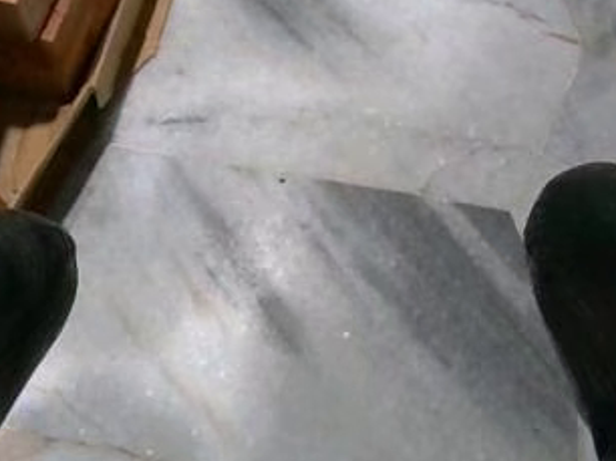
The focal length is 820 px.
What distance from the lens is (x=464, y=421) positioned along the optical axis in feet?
2.467

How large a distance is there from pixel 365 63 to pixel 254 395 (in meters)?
0.368

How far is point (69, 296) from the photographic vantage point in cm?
10.6

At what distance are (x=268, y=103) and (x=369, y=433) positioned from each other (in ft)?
1.145

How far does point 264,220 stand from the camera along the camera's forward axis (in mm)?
817

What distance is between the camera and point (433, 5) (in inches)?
35.31

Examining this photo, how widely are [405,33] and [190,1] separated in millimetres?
242

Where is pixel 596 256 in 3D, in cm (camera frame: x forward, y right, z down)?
(9.0, 3.0, 0.3)

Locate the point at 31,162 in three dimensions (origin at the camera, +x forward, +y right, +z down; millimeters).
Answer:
(822, -289, -71)

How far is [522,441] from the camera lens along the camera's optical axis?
2.449 ft

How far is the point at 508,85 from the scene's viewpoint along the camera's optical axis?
867 millimetres

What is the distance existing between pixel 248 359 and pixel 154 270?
129 millimetres

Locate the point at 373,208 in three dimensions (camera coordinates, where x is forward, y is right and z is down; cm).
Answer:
(82.2, 6.3, -2.3)

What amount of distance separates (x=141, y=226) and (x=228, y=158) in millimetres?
114

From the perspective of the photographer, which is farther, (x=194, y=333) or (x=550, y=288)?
(x=194, y=333)

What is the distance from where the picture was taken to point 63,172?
0.831m

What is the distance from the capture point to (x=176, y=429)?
0.744 metres

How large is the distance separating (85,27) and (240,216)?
25.2 centimetres

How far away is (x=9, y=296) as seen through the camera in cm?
8.5

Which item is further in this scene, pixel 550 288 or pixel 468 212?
pixel 468 212
